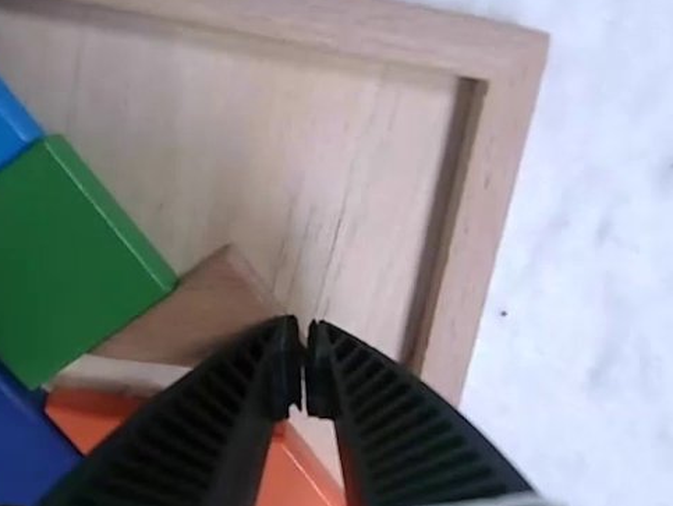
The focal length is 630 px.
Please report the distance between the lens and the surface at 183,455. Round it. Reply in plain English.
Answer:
The surface at 183,455 has a depth from the camera of 9 centimetres.
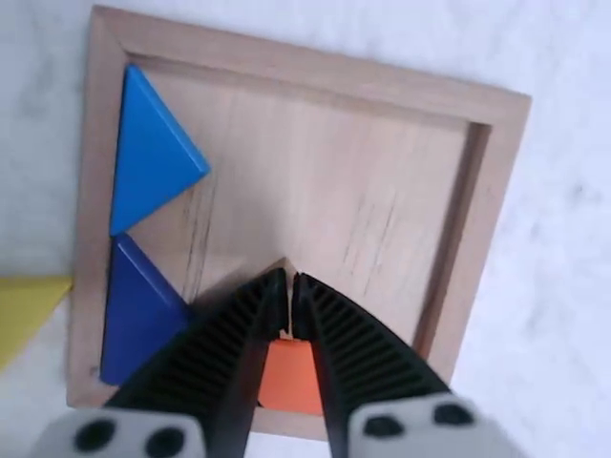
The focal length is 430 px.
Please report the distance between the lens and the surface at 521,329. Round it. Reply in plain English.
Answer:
The surface at 521,329 has a depth from the camera of 15 centimetres.
